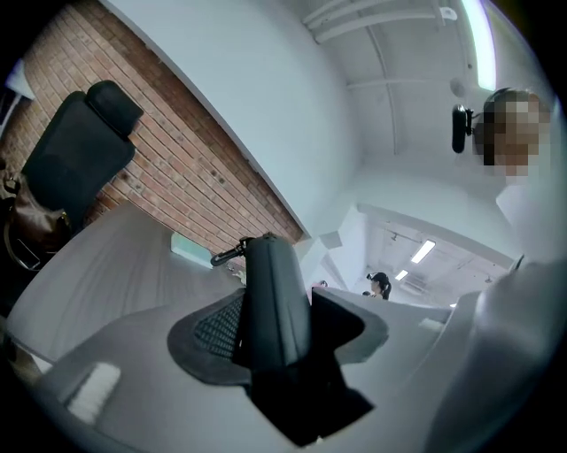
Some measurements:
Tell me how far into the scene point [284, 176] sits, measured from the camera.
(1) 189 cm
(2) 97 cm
(2) 97 cm
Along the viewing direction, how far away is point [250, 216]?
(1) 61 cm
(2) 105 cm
(2) 105 cm
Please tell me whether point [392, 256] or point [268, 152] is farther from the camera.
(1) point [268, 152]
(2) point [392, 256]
(2) point [392, 256]
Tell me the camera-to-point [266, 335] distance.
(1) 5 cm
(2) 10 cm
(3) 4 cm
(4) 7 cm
(4) 7 cm
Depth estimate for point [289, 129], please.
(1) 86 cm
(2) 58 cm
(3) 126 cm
(1) 86 cm
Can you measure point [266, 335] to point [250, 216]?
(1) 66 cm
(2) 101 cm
(2) 101 cm
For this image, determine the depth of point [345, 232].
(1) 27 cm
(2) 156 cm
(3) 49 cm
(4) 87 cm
(2) 156 cm
